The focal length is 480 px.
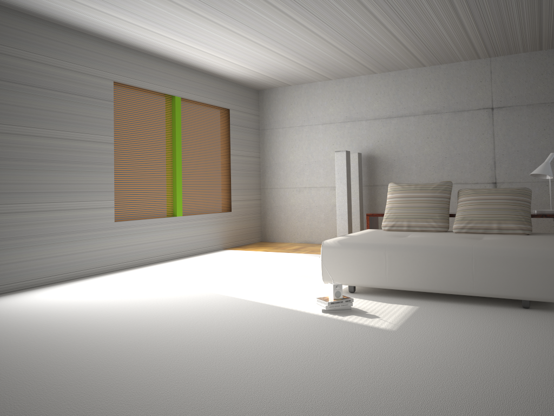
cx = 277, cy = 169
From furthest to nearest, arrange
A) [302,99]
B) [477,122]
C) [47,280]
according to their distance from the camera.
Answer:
1. [302,99]
2. [477,122]
3. [47,280]

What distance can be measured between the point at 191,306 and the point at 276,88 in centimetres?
618

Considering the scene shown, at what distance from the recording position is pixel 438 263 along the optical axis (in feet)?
14.2

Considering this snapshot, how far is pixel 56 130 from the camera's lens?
5781 millimetres

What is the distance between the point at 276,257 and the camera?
7.48m

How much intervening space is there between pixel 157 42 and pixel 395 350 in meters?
5.24

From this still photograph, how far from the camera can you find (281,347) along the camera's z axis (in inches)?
126

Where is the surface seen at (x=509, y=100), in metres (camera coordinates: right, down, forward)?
(3.74, -1.11, 7.69)

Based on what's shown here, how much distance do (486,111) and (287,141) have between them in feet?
12.2

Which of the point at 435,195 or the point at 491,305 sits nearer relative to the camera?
the point at 491,305

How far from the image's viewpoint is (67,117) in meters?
5.93

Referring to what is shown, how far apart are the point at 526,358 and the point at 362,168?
6076 millimetres

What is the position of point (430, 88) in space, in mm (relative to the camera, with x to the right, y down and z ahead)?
(2662, -1406, 8299)

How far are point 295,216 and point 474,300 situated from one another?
5.34 meters

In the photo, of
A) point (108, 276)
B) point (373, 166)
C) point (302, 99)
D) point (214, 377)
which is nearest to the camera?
point (214, 377)

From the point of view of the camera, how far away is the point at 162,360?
300 cm

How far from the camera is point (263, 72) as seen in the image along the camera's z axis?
27.8 ft

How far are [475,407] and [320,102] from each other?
7.45 m

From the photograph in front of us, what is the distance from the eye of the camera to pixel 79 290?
17.2 ft

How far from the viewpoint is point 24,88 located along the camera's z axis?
544cm

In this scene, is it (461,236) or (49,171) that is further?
(49,171)

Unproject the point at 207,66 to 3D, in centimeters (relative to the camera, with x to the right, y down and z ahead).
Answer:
(-116, -173, 800)
